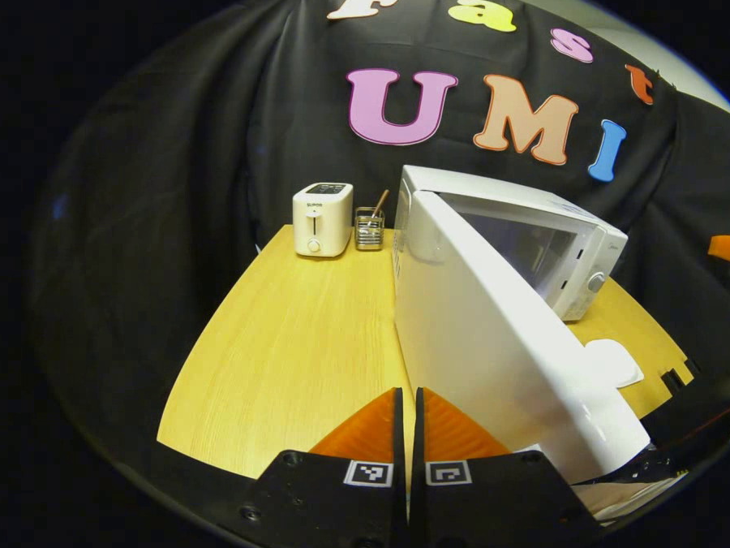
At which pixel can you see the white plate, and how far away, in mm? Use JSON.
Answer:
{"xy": [613, 362], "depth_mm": 301}

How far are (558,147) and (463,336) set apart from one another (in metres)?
0.840

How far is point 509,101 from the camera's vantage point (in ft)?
1.653

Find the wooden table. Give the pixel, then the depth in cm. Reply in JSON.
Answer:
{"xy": [298, 349], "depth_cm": 37.0}

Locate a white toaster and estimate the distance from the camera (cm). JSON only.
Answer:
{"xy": [322, 219], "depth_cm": 56.9}

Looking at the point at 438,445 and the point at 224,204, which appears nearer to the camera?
the point at 438,445

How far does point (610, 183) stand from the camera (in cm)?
57.3

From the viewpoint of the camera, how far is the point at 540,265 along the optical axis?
44.3 cm

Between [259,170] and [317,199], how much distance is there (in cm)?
35.3

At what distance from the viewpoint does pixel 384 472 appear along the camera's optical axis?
0.200 feet

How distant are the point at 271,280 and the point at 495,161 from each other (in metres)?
0.713

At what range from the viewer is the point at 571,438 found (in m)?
0.059

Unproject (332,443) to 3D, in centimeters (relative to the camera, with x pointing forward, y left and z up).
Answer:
(8.5, 1.7, -7.8)

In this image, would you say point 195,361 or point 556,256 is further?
point 556,256

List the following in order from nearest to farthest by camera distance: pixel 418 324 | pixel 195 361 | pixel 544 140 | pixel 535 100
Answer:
pixel 418 324 < pixel 195 361 < pixel 535 100 < pixel 544 140

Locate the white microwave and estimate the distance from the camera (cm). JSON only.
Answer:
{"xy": [581, 264], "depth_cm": 35.3}

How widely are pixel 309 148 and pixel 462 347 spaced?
778mm

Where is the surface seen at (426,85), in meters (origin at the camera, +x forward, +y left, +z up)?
(0.538, -0.139, 0.613)

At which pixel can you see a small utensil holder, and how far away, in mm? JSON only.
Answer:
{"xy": [369, 226], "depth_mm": 657}

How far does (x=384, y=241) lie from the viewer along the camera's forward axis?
0.722 metres

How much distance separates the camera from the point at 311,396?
0.299 meters

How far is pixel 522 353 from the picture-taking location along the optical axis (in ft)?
0.329
